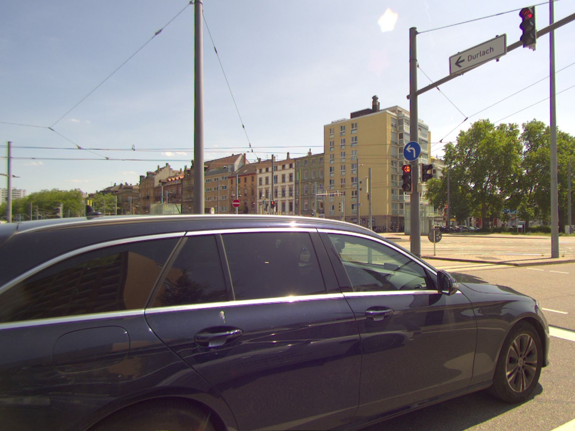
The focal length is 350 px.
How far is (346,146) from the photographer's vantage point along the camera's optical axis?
2909 inches

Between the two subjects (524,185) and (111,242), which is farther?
(524,185)

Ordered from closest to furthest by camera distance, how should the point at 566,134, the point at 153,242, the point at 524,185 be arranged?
the point at 153,242, the point at 524,185, the point at 566,134

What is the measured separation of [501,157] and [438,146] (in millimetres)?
14582

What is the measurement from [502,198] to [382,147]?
2647 centimetres

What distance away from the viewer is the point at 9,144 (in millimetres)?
27110

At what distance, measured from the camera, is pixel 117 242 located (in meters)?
1.72

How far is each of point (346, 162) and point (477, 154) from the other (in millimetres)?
24719

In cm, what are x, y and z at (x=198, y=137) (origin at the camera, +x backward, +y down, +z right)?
(-929, -195, -228)

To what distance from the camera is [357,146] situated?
71888mm

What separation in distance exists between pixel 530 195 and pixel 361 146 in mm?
31462

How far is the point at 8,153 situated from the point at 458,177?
205 ft

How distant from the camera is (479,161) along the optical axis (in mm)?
59637

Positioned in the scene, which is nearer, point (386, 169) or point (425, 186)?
point (386, 169)

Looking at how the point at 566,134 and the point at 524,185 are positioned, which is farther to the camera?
the point at 566,134

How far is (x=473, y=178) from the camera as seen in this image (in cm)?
6073

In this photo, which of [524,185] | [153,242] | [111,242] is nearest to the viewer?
[111,242]

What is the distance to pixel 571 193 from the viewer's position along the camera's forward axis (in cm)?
6079

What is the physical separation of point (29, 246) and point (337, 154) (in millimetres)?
75970

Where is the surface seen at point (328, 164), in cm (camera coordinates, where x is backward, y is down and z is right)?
(-7765, -1084, 904)

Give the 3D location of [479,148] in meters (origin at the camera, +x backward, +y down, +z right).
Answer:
(-58.24, -10.85, 32.49)

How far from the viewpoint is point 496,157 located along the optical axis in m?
56.1

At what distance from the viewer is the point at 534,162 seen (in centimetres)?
6111
